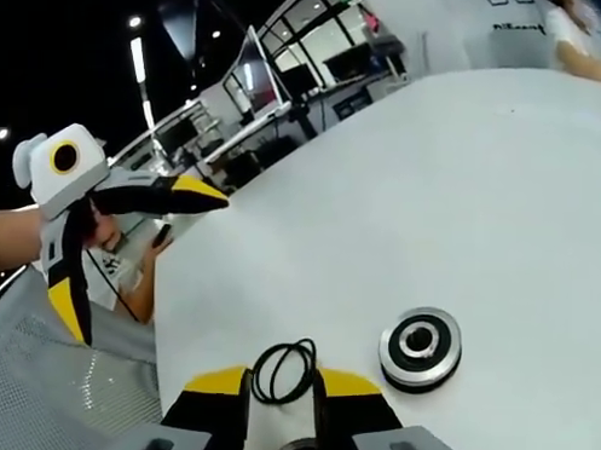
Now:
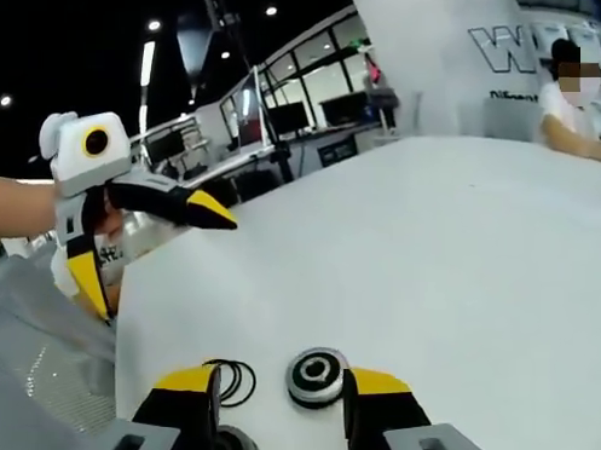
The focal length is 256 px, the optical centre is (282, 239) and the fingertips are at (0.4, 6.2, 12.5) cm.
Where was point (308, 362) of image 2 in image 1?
[409, 330]
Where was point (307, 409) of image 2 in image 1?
[410, 395]
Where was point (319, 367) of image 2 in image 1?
[425, 336]
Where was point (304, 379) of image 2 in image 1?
[405, 355]
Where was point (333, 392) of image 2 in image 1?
[447, 368]
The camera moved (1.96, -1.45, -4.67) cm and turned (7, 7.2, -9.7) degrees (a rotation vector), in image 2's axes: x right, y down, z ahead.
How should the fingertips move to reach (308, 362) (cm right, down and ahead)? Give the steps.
Match in image 1: (409, 330)
Lens distortion: too large to triangulate
Depth by eye: about 15.3 cm
Right of the camera: about 1.7 cm
Down from the camera: about 8.0 cm
Offset = (right, down, depth) - fingertips = (1.7, 8.0, 15.3) - (0.4, 6.2, 12.5) = (1.3, 1.8, 2.8) cm
Would the fingertips close on that exact spot? no
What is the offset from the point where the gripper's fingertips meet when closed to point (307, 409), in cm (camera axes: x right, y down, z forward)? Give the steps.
Match in image 1: (410, 395)
Lens distortion: too large to triangulate
Depth by eye: about 13.9 cm
Right of the camera: about 1.6 cm
Down from the camera: about 11.0 cm
Offset = (right, down, depth) - fingertips = (1.6, 11.0, 13.9) - (0.4, 6.2, 12.5) = (1.2, 4.8, 1.4) cm
Would the fingertips close on that exact spot? no
